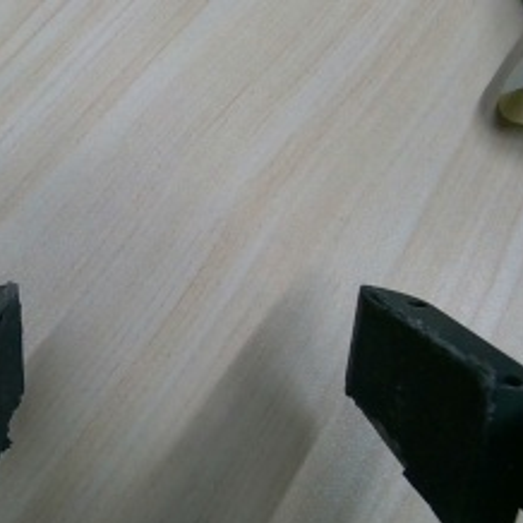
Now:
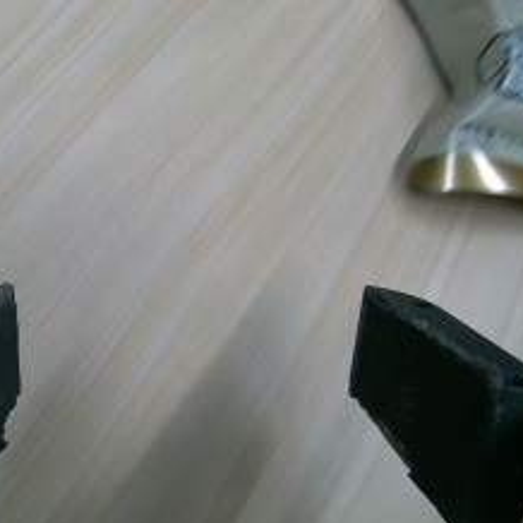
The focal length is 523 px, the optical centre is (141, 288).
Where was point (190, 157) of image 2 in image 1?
[266, 88]
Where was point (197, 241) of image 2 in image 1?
[276, 173]
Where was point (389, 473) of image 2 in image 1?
hidden
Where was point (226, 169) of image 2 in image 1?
[303, 101]
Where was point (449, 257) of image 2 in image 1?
out of view
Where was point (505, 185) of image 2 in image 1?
out of view
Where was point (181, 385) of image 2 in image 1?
[263, 316]
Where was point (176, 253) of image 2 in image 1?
[254, 184]
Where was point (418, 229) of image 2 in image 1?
[505, 166]
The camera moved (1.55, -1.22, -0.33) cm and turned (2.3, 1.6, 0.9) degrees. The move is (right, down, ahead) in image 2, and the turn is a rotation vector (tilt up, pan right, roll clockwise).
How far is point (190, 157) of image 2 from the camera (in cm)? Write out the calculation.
Same point in image 1: (266, 88)
Lens distortion: small
With the camera's turn undone = (266, 88) rotated by (-2.3, -1.6, -0.9) degrees = (246, 111)
Parallax in x = 246 - 190 = 56 px
Pixels from centre = 246 - 141 = 105 px
Depth = (focal length · move right - pixels from centre · move ahead) / parallax = (523 · 1.55 - 105 · (-0.33)) / 56 = (810.65 - (-34.65)) / 56 = 845.3 / 56 = 15.1 cm
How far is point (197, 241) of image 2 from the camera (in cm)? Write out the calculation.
Same point in image 1: (276, 173)
Lens distortion: small
With the camera's turn undone = (276, 173) rotated by (-2.3, -1.6, -0.9) degrees = (258, 194)
Parallax in x = 258 - 197 = 61 px
Pixels from centre = 258 - 141 = 117 px
Depth = (focal length · move right - pixels from centre · move ahead) / parallax = (523 · 1.55 - 117 · (-0.33)) / 61 = (810.65 - (-38.61)) / 61 = 849.26 / 61 = 13.9 cm
